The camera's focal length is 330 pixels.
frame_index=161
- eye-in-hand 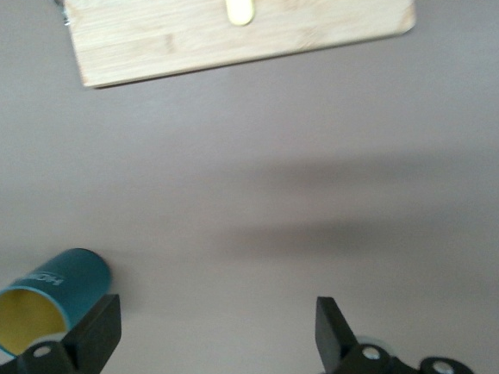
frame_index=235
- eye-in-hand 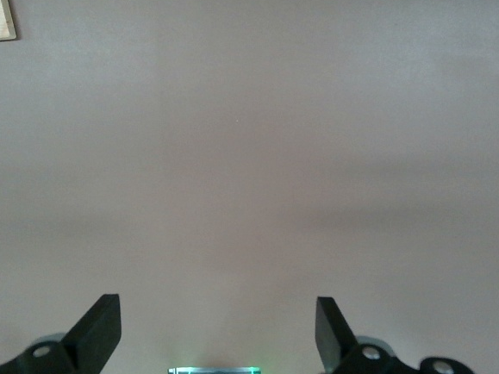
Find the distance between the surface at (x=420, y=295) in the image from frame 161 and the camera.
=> About 15.3 in from the camera.
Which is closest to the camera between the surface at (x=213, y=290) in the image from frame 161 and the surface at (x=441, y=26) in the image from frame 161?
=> The surface at (x=441, y=26) in the image from frame 161, it seems.
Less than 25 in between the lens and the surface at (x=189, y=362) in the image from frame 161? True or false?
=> True
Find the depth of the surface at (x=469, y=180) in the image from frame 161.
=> Depth: 14.0 in.
